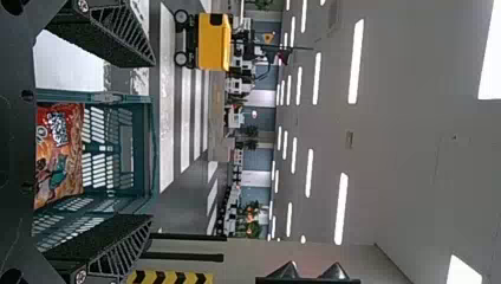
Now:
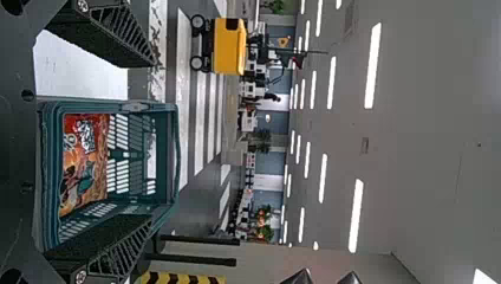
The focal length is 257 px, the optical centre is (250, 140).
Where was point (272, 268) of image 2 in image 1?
[259, 262]
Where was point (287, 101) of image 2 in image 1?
[274, 97]
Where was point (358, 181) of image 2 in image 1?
[343, 175]
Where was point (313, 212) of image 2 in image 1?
[300, 207]
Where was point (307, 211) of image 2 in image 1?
[295, 206]
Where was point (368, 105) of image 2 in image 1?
[351, 101]
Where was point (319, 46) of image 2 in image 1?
[304, 42]
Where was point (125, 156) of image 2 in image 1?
[102, 150]
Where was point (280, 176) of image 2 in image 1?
[268, 172]
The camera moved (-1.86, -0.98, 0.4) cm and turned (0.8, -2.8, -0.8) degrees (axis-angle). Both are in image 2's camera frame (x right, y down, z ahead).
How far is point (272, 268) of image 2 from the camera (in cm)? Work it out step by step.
In image 1: (259, 262)
Lens distortion: small
Without the rotation = (259, 262) rotated by (-0.8, 2.8, 0.8) degrees = (270, 267)
Disparity in x = 270 - 272 = -2 px, too small to triangulate
Estimated depth ~ 263.9 cm
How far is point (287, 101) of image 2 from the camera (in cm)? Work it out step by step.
In image 1: (274, 97)
Lens distortion: small
Without the rotation = (274, 97) rotated by (-0.8, 2.8, 0.8) degrees = (287, 101)
Disparity in x = 287 - 287 = 0 px, too small to triangulate
Estimated depth ~ 1338.7 cm
